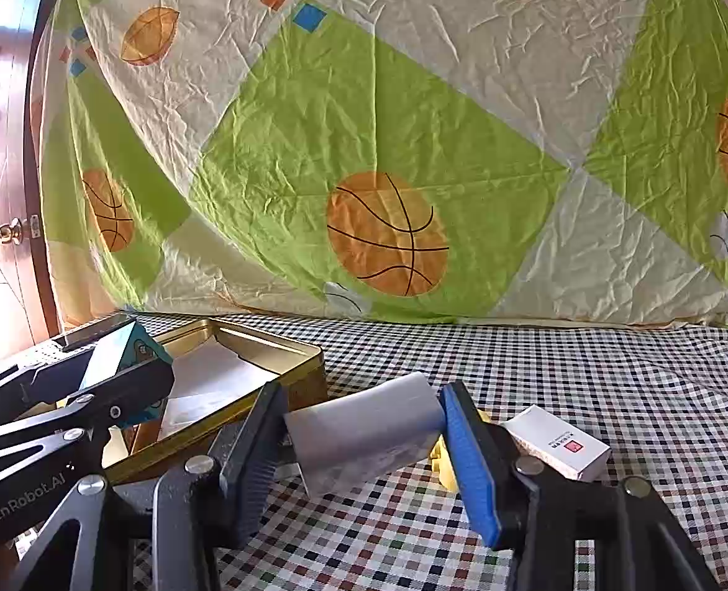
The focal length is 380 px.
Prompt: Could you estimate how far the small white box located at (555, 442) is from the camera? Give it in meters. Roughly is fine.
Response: about 0.22 m

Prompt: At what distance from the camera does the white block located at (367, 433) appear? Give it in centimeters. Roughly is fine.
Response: about 10 cm

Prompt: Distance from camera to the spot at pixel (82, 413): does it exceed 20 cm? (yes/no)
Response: no

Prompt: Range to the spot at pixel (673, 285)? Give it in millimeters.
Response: about 385 mm

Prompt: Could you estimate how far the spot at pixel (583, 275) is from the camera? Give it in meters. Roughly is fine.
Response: about 0.42 m

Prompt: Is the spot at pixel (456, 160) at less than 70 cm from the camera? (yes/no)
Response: yes

